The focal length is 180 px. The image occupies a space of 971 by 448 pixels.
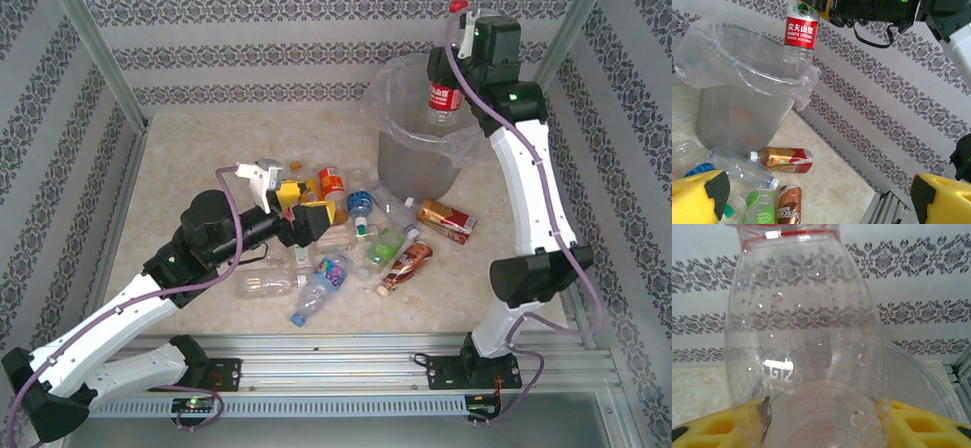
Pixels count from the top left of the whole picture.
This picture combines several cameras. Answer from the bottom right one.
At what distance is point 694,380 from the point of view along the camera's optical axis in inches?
24.14

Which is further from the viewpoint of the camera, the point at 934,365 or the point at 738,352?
the point at 934,365

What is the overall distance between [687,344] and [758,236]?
0.423 metres

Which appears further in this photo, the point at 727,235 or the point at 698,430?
the point at 727,235

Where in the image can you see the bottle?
(807, 341)

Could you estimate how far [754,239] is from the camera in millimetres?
325

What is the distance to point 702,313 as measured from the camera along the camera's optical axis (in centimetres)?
45.1

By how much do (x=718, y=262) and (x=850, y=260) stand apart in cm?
25.2

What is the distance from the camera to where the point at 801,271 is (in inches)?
13.83

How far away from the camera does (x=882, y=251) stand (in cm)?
32.1

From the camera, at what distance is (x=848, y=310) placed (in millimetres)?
388

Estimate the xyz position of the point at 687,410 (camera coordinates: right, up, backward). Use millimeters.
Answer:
(-404, -217, -547)

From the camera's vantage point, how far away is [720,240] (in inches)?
12.54

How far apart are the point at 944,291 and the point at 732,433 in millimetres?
445

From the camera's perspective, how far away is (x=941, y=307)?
1.341 ft

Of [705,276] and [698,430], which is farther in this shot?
[705,276]

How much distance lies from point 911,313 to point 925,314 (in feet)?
0.114

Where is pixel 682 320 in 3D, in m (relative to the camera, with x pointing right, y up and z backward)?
(-0.361, 0.045, -0.472)
